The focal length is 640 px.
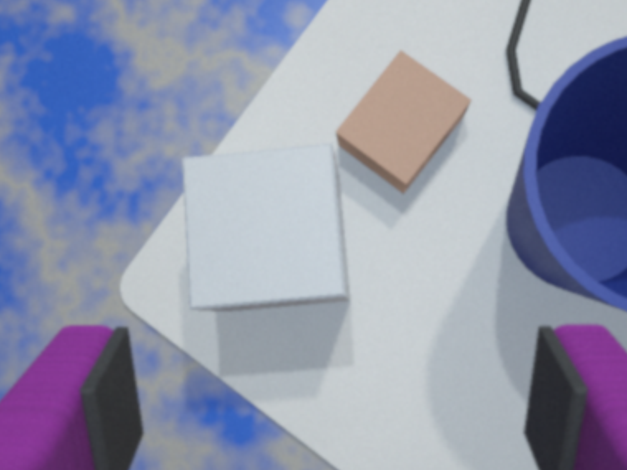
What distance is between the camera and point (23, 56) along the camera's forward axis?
0.277m

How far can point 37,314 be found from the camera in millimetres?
261

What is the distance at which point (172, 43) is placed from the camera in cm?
27.2

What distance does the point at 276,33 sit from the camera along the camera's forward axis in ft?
0.879

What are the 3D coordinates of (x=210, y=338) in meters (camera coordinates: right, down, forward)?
(-0.040, 0.040, 0.251)

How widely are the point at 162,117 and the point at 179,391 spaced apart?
11.1 cm

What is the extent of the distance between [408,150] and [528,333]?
0.082 meters

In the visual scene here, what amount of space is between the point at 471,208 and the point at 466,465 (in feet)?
0.315

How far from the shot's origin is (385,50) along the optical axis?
26.0 cm

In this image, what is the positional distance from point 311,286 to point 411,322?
0.200ft

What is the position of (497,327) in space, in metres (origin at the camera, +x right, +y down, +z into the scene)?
(0.070, 0.035, 0.241)

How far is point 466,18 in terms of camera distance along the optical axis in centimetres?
25.8

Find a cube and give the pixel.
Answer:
(264, 230)

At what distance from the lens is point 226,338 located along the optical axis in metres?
0.250

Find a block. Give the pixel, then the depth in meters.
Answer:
(401, 121), 0.235 meters

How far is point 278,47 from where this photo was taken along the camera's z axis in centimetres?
26.7
